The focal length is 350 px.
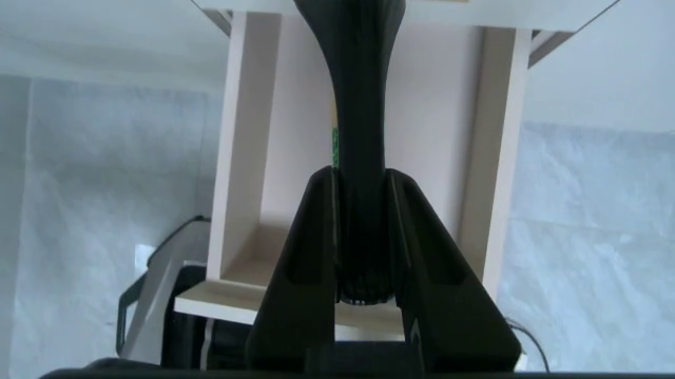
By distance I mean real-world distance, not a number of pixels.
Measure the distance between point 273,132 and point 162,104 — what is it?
2.075ft

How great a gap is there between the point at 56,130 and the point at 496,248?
1.271m

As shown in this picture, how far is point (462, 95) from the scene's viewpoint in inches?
21.03

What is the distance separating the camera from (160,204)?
1.039m

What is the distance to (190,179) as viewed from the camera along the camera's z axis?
1.034 meters

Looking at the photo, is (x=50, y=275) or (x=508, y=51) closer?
(x=508, y=51)

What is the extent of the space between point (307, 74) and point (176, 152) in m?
0.639

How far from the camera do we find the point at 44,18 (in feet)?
1.613

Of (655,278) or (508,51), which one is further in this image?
(655,278)

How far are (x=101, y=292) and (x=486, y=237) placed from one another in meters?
1.150

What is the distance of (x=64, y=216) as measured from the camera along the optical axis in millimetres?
1066

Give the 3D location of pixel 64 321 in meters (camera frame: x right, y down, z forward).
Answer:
(-0.857, 0.420, 1.082)

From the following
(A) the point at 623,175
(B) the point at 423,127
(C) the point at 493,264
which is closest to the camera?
(C) the point at 493,264

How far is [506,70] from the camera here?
419mm

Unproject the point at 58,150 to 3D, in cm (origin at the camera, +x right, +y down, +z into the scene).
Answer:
(-86.1, -12.3, 106.1)

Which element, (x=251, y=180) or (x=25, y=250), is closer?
(x=251, y=180)

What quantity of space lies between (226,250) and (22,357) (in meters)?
1.166

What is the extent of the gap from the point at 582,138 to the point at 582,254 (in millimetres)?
301

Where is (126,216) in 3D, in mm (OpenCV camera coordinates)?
(-641, 82, 1047)

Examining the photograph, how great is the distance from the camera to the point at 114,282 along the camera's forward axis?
1.059 m

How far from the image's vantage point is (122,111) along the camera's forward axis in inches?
41.02

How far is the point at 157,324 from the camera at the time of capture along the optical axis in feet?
2.133

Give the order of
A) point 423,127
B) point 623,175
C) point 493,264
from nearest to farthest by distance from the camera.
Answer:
point 493,264 → point 423,127 → point 623,175
